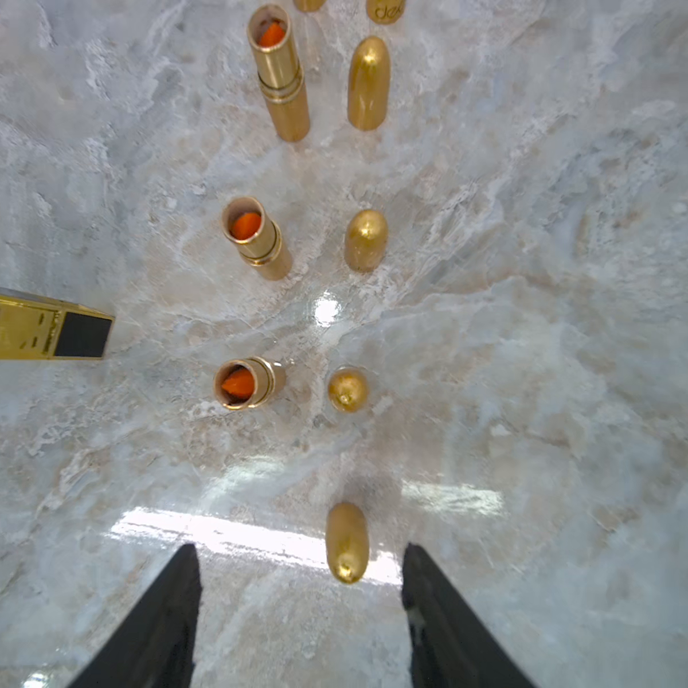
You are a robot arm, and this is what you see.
### how far is the gold cap away from the gripper tips
6.6 centimeters

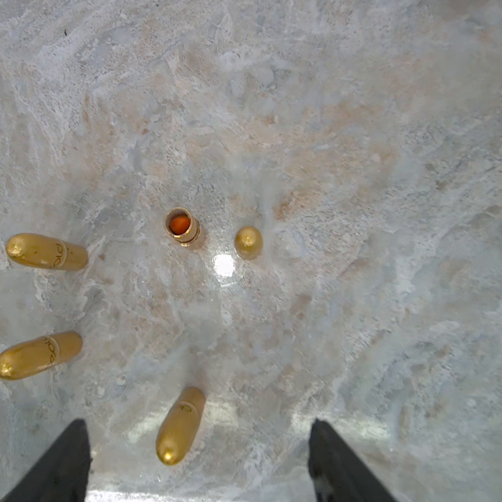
### how far is the group away from the gripper tips
15.3 centimeters

